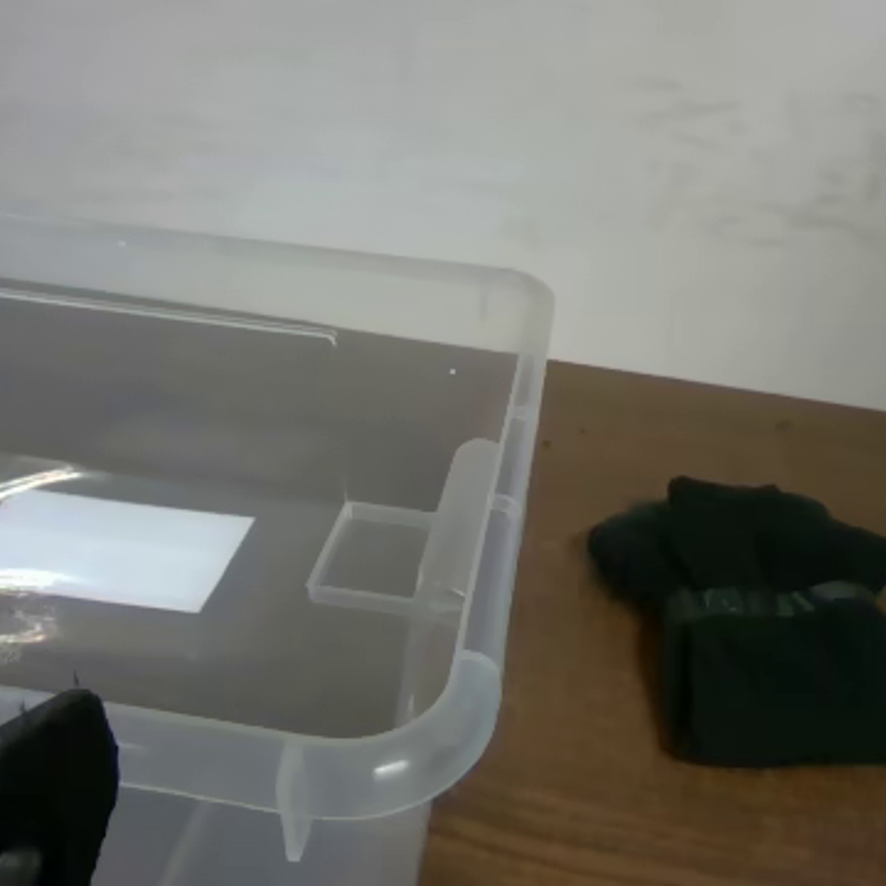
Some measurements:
gripper right or left of the black garment near <803, 685>?
Left
If the gripper's fingertips can go 50 cm, is the container near <124, 468> too far away to reach in a straight line? Return a boolean.
False
